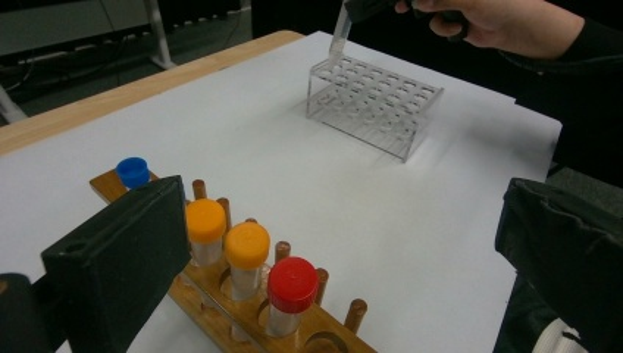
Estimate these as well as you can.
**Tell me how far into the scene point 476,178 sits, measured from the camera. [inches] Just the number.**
15.2

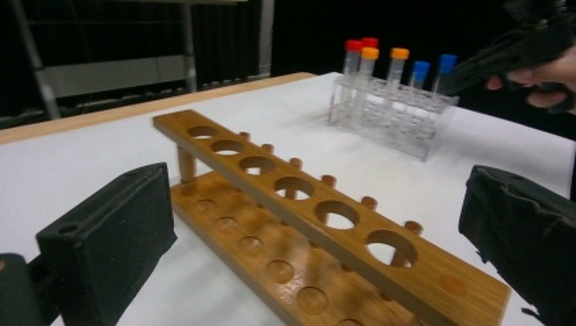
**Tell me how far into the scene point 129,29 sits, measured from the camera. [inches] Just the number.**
70.7

